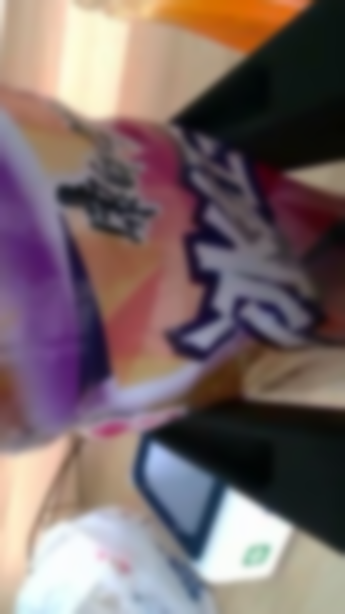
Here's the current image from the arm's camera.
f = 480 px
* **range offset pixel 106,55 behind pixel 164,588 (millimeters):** 164
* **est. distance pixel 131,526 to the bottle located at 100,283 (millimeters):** 439
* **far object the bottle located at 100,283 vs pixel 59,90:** pixel 59,90
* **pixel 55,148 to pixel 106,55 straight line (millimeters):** 547
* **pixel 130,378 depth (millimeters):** 73
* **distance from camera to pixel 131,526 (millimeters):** 449
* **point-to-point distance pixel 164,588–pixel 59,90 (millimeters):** 507
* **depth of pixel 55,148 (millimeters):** 68
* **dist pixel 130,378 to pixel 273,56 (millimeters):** 57
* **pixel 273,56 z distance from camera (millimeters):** 82
